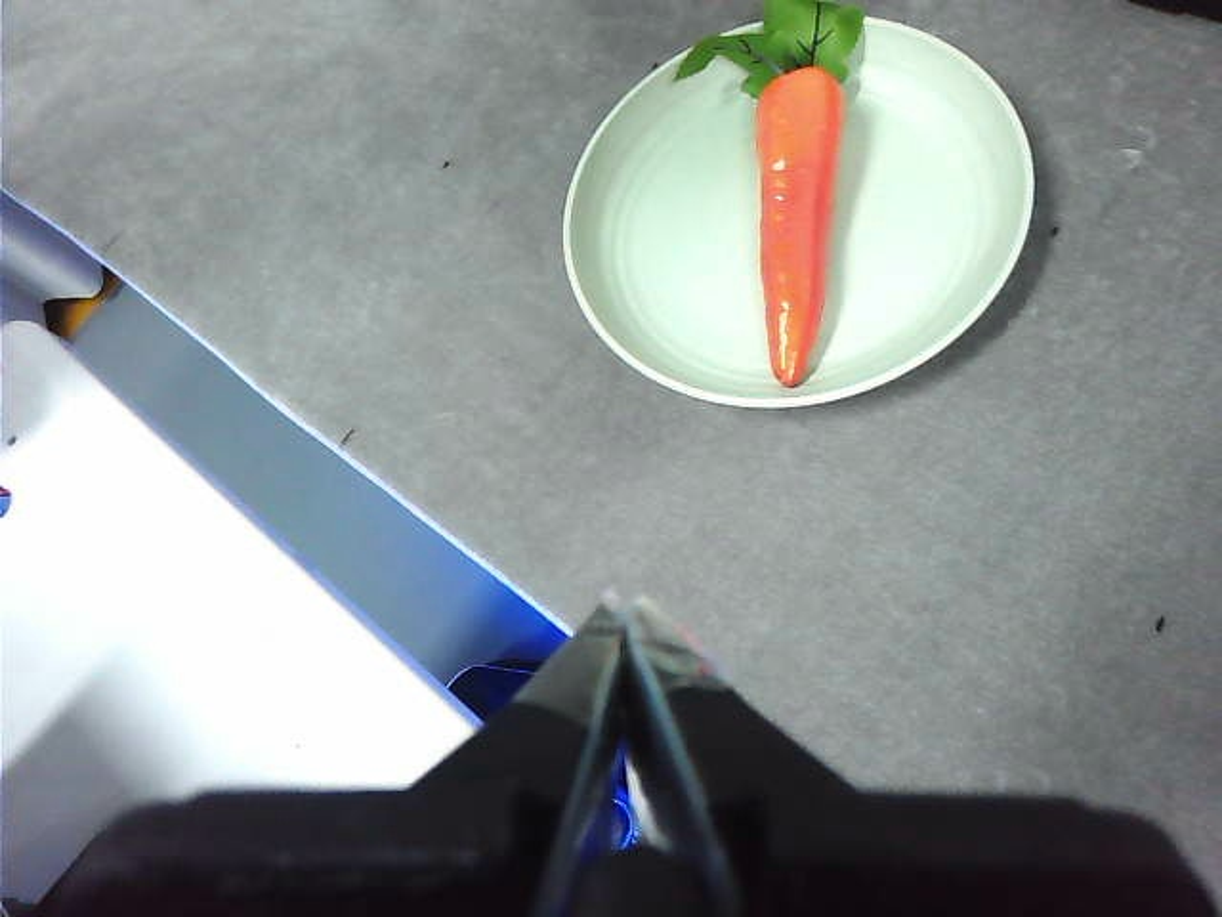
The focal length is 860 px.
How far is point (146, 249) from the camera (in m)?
0.493
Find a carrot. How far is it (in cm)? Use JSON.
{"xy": [800, 214], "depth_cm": 36.0}
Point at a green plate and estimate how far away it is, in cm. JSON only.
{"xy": [659, 230], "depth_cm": 41.3}
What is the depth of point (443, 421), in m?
0.404
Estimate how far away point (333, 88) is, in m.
0.503
